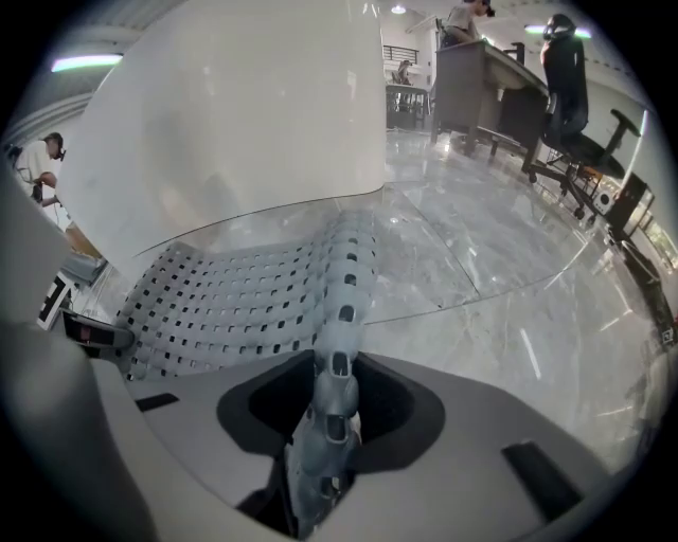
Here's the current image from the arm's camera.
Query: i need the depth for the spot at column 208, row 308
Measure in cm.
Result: I'd say 16.2 cm.
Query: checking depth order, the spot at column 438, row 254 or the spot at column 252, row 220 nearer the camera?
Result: Pretty sure it's the spot at column 438, row 254.
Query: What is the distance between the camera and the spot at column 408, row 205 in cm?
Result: 33.7 cm, roughly.
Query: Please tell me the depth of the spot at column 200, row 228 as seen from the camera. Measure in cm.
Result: Approximately 40.4 cm.
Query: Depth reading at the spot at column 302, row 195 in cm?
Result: Estimated at 37.8 cm.
